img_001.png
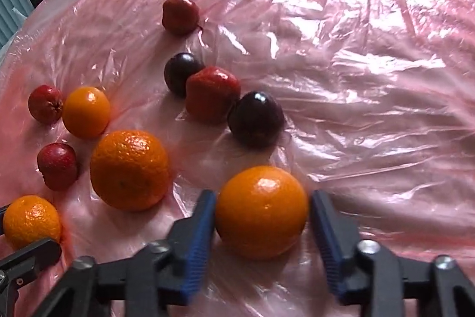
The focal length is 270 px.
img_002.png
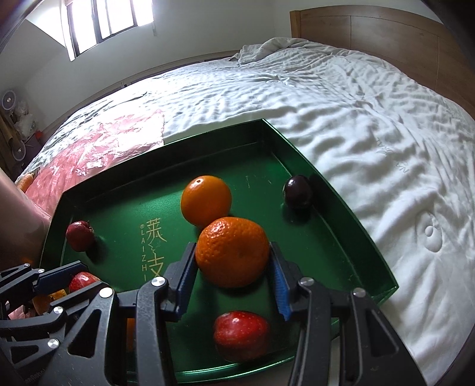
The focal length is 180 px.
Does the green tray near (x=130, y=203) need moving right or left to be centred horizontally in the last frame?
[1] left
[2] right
2
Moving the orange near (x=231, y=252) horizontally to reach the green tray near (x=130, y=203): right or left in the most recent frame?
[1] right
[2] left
2
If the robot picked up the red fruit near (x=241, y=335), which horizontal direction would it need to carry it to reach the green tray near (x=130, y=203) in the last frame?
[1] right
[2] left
2
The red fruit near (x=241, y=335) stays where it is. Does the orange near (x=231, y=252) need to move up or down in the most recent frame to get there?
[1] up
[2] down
2
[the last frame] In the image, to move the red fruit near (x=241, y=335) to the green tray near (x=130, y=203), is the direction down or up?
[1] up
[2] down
1
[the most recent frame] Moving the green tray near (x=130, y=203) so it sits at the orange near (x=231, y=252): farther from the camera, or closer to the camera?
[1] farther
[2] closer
2
